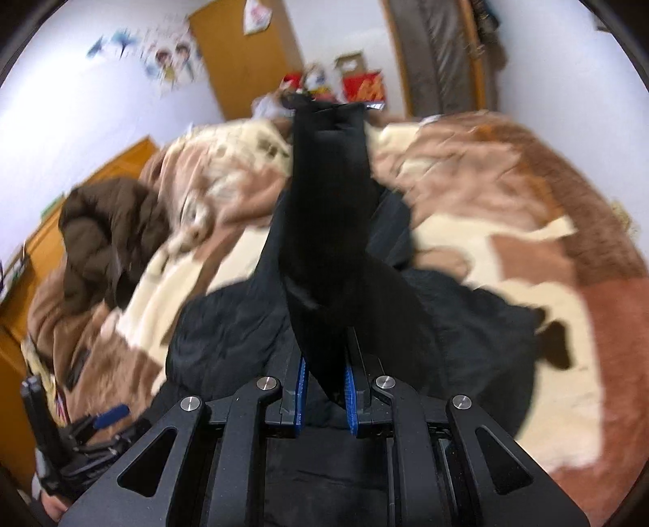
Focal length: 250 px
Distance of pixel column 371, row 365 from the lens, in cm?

8.4 cm

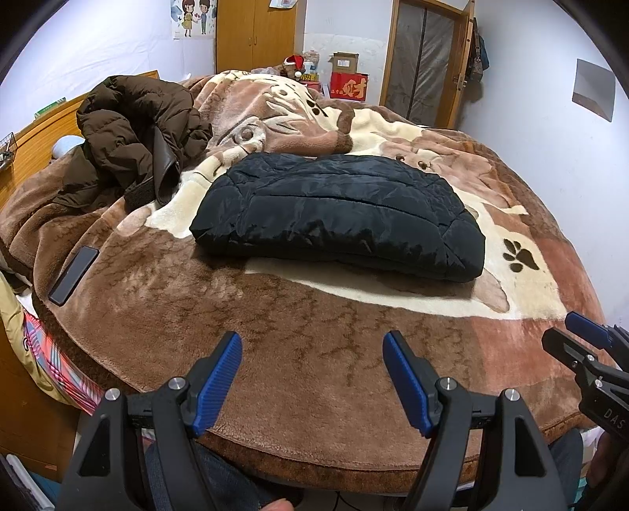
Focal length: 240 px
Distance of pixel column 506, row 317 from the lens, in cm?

33.4 cm

